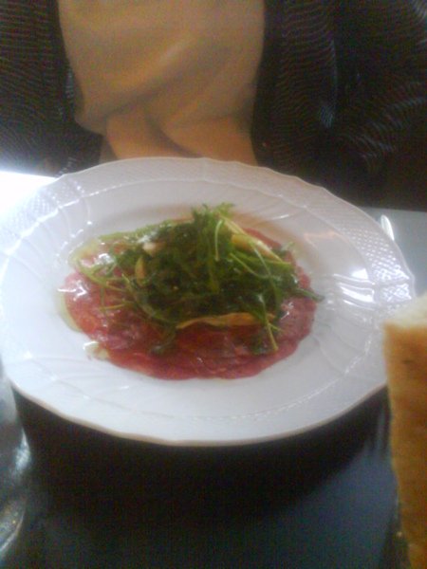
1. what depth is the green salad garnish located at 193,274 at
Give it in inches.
23.8 in
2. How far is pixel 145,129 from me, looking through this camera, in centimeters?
80.5 cm
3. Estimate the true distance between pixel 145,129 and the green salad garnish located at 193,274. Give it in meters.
0.244 m
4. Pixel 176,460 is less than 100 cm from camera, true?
Yes
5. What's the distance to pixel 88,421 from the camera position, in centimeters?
46.8 cm
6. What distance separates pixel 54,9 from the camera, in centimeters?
74.1 cm
